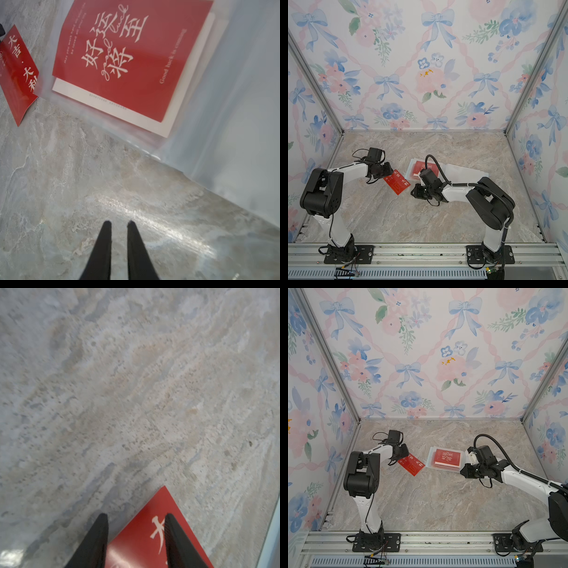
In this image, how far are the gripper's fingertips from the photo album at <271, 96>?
13.4 cm.
